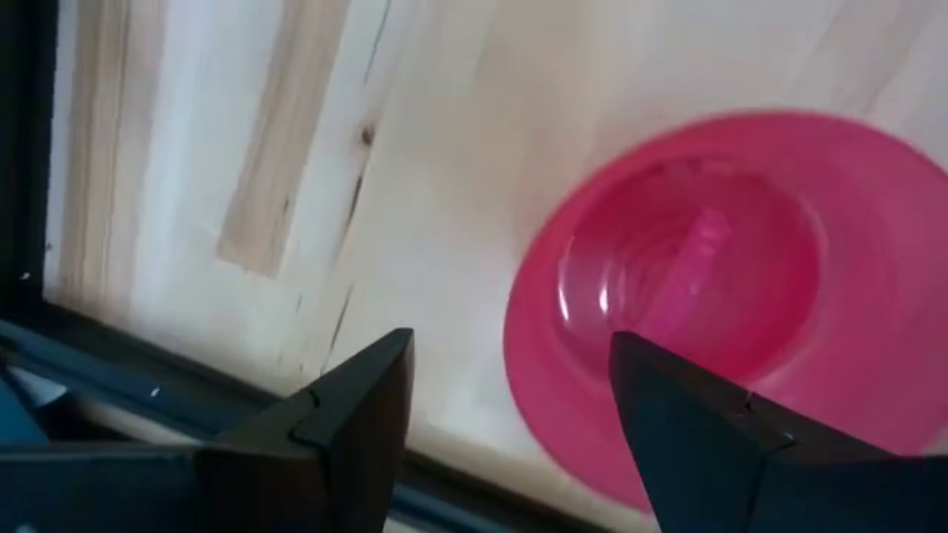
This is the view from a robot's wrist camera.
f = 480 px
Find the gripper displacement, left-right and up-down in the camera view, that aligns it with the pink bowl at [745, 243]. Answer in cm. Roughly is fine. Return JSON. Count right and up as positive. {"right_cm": 8, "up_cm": 1}
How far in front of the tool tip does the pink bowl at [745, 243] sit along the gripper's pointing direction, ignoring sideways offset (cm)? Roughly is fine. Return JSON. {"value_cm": 6}
